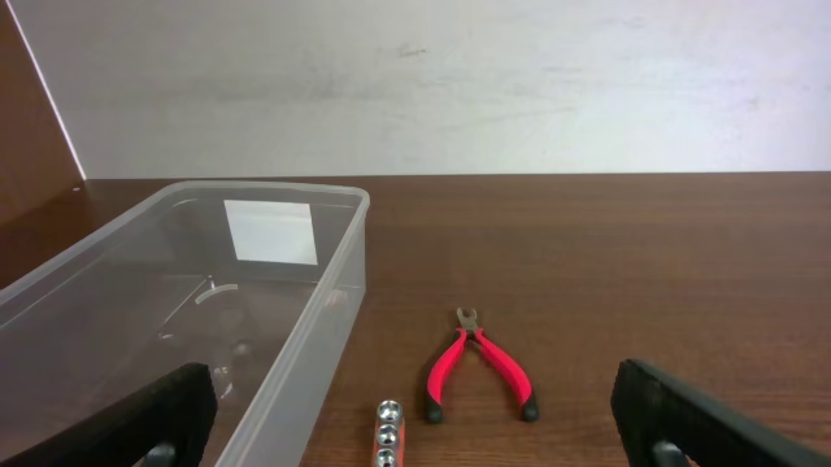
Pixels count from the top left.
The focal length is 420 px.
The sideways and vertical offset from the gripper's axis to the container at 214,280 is 0.20 m left and 0.15 m down.
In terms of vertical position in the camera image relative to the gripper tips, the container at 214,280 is further up.
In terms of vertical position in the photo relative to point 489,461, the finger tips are further up.
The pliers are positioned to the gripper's right.
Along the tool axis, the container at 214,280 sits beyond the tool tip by 0.28 m.
